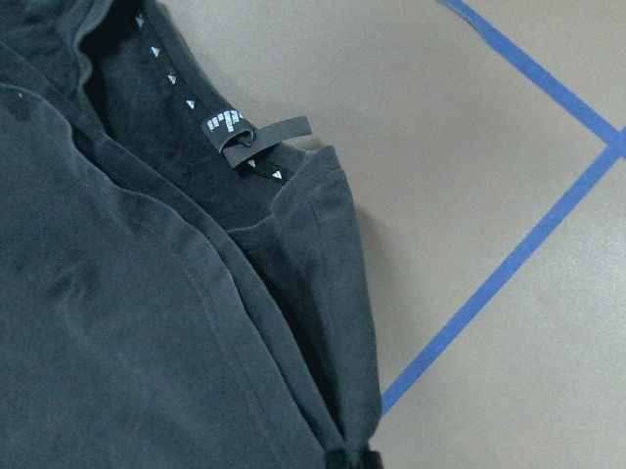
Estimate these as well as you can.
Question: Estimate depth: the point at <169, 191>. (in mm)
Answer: 271 mm

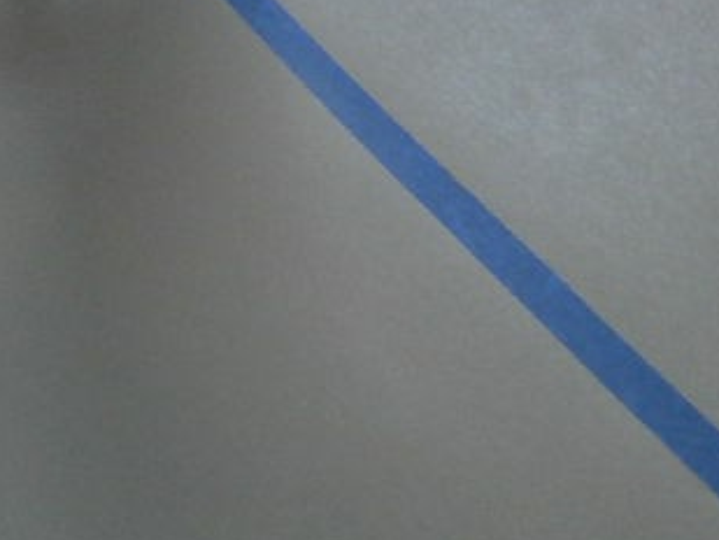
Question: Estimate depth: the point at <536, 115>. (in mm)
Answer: 258 mm

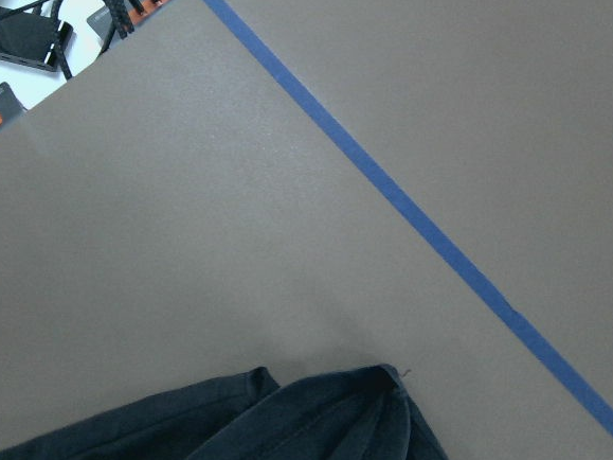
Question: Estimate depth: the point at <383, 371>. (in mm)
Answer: 247 mm

